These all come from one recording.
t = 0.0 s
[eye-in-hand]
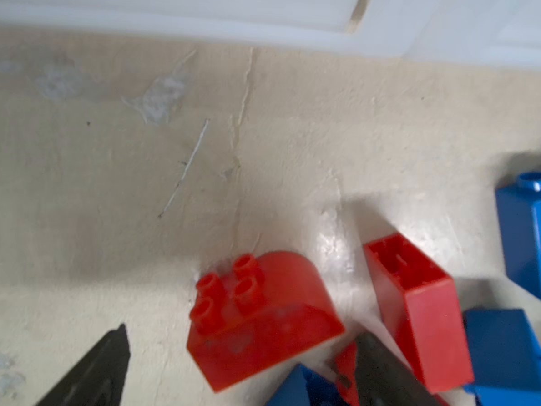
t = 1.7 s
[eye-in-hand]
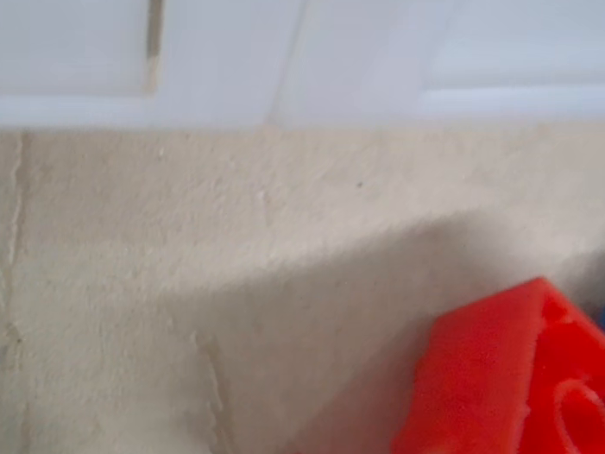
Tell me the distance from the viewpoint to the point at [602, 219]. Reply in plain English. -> About 0.134 meters from the camera.
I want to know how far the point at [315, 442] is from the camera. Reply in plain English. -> Roughly 0.123 meters.
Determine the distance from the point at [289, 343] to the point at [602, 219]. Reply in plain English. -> Straight line: 0.059 meters.
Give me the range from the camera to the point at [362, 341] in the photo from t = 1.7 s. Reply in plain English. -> About 0.123 meters from the camera.
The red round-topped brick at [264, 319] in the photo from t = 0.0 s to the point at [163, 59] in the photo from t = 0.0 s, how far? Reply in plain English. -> About 0.088 meters, straight-line.
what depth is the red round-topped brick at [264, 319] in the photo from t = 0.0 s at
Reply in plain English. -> That's 0.099 meters.
